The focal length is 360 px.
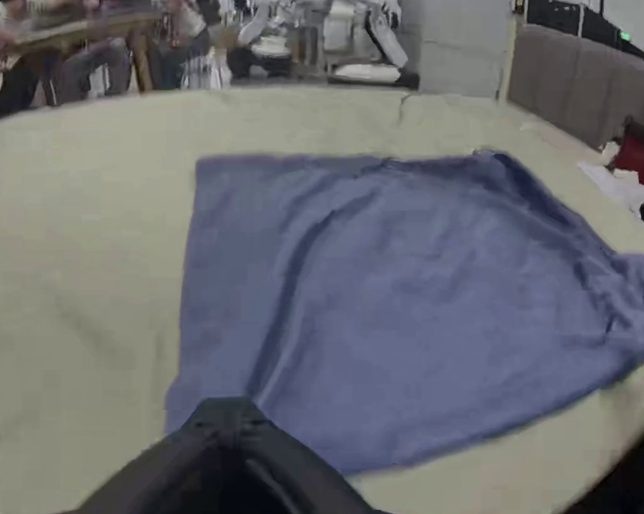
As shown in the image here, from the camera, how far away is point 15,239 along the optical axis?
1.051 feet

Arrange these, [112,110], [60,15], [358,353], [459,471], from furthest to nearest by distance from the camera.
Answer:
[60,15]
[112,110]
[358,353]
[459,471]

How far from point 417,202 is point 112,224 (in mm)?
393

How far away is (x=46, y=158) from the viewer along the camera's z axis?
52.2 cm

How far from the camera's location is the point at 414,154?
0.64m

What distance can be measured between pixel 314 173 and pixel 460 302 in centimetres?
27.5

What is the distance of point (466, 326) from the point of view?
1.032ft

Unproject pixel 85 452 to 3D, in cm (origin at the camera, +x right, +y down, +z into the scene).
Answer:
(-14.3, 13.1, 17.1)

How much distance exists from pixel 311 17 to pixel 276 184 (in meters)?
3.84

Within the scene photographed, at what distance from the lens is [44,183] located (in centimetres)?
44.0

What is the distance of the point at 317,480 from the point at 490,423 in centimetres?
23.2

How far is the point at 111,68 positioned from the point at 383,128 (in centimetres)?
207.1

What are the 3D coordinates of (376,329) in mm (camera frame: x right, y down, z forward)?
(47, 60, 298)

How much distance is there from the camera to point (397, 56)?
2.51m

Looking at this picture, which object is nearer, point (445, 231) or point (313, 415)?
point (313, 415)

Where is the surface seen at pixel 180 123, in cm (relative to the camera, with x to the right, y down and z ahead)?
(-29.3, -29.3, 68.3)

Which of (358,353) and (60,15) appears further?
(60,15)

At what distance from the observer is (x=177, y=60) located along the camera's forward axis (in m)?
1.77

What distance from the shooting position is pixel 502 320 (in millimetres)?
325

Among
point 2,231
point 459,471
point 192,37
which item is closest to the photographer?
point 459,471

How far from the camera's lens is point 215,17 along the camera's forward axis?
1.94m

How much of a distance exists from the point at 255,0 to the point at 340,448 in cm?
394.8

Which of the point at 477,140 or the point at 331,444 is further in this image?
the point at 477,140
